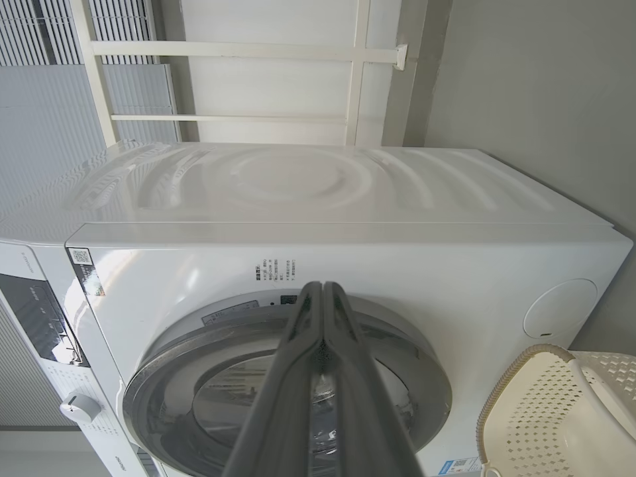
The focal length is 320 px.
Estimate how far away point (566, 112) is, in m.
0.514
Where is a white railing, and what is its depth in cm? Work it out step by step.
Position in the image: (356, 53)
Endpoints: (87, 73), (362, 73)
Size in the image = 362 - 87 = 275 px
Real size ~ 77.5 cm
Distance from the camera = focal length * real size / size in the image = 320 * 77.5 / 275 = 90.2 cm
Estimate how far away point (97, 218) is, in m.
0.370
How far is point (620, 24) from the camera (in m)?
0.411
